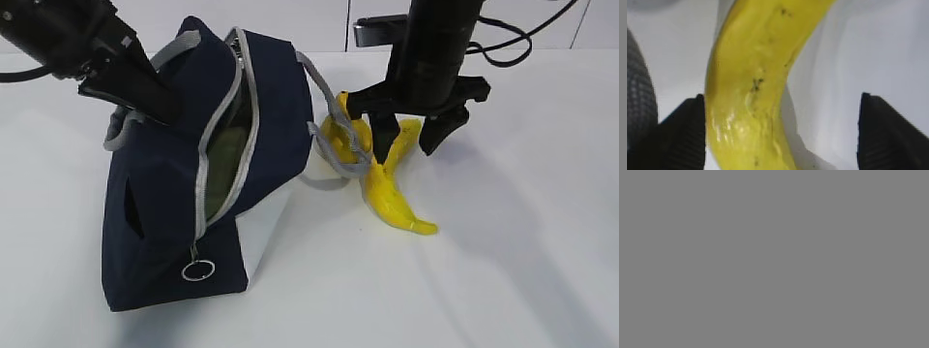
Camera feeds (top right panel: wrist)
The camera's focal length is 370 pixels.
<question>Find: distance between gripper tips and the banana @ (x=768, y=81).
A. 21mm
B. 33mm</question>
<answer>B</answer>
